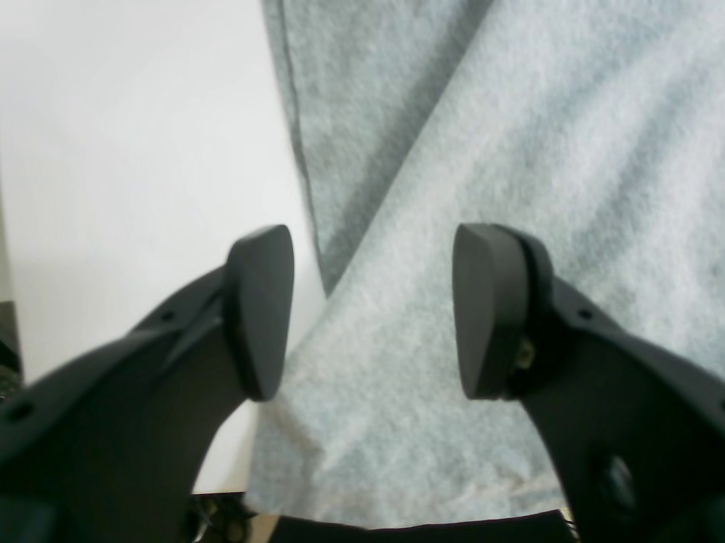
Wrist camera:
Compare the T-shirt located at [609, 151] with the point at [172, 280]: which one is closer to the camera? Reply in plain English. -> Checking the T-shirt located at [609, 151] against the point at [172, 280], the one with less depth is the T-shirt located at [609, 151].
